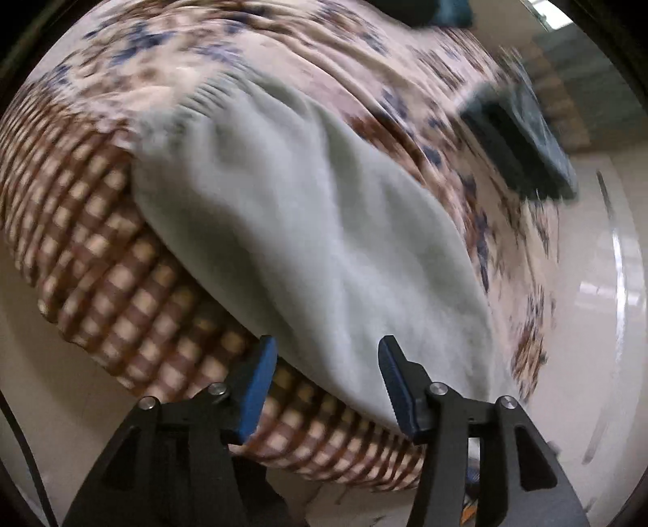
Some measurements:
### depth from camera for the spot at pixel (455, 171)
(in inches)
It's about 15.8 in away.

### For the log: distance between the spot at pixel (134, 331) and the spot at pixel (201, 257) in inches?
Close to 3.7 in.

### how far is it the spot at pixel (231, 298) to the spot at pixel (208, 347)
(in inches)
Best guess: 2.0 in.

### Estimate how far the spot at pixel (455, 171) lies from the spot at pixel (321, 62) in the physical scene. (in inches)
My estimate is 12.3 in.

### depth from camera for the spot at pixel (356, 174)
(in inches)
About 9.9 in from the camera.

